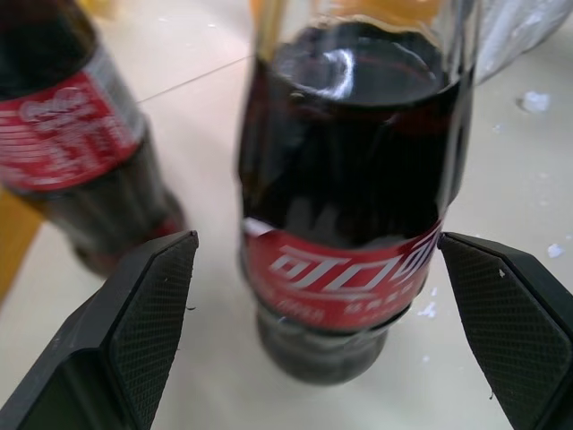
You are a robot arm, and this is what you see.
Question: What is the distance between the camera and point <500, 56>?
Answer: About 26.5cm from the camera.

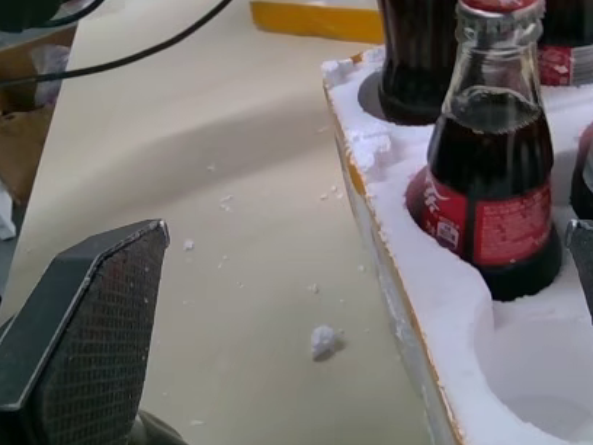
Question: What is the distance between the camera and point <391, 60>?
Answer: About 29.1cm from the camera.

